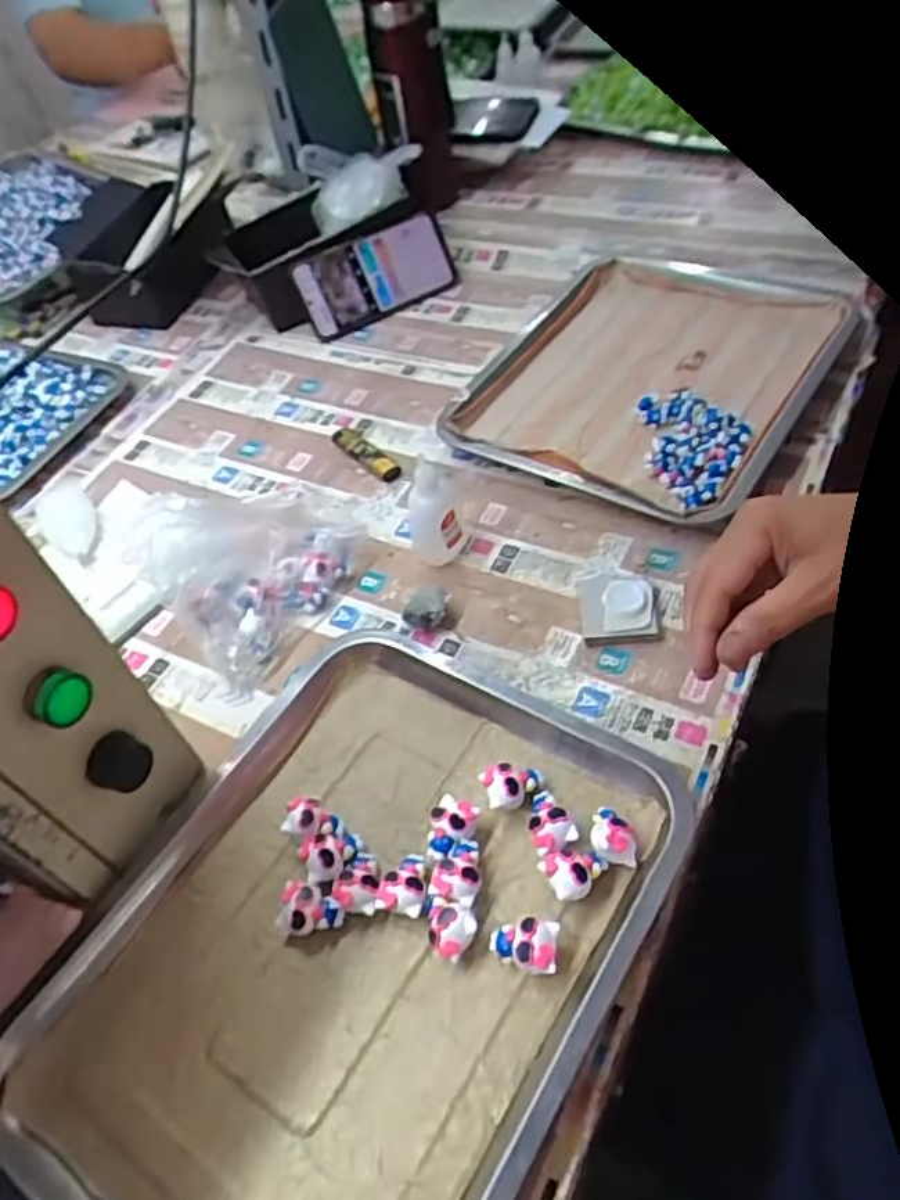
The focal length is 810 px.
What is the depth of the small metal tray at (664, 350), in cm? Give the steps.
Edges: (438, 433), (858, 312)
Actual span: about 38.4 cm
Apparent span = sqrt((858 - 438)^2 + (433 - 312)^2) = 437 px
Depth = focal length * actual span / apparent span = 810 * 38.4 / 437 = 71.2 cm
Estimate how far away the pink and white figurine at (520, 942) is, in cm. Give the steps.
Edges: (488, 946), (558, 946)
Actual span: about 3.6 cm
Apparent span = 558 - 488 = 70 px
Depth = focal length * actual span / apparent span = 810 * 3.6 / 70 = 41.7 cm
